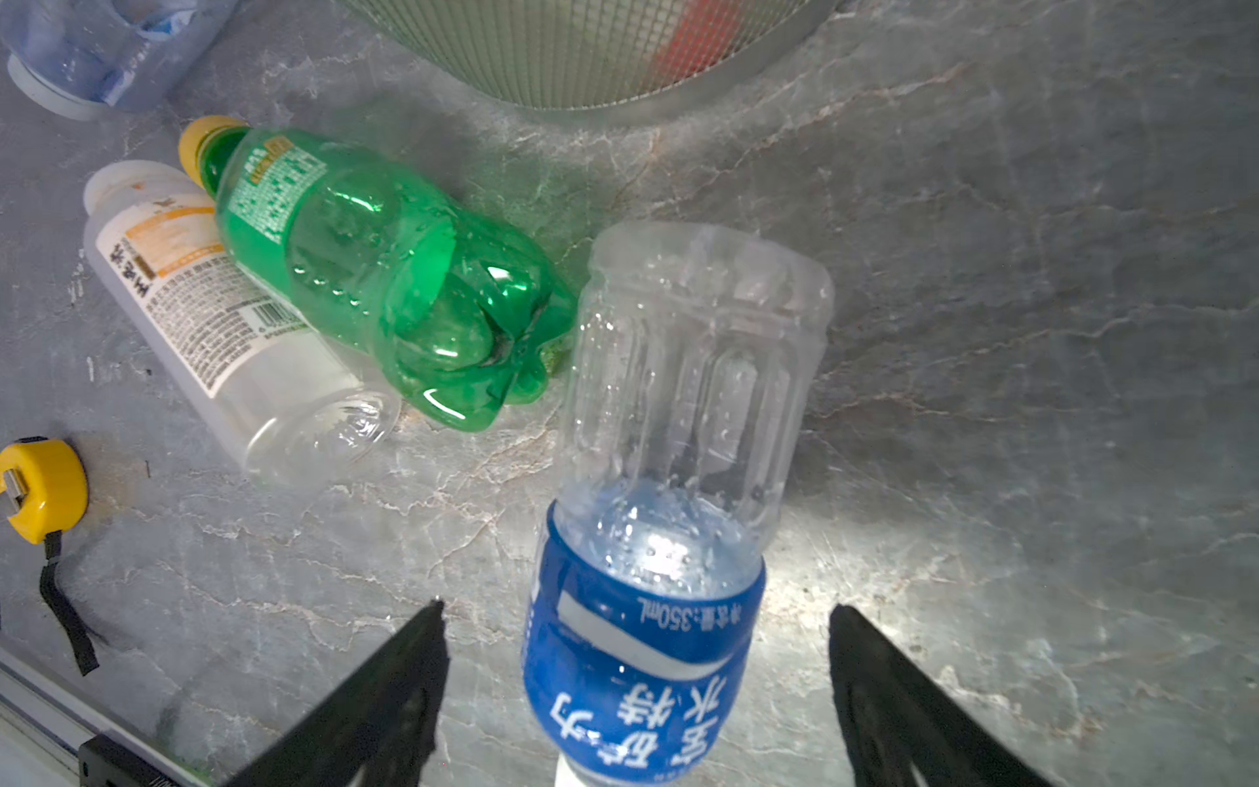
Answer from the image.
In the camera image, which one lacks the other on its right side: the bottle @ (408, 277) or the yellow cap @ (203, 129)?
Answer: the bottle
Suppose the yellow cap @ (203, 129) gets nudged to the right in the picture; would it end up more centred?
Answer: yes
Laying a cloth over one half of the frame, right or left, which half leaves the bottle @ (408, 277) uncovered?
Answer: right
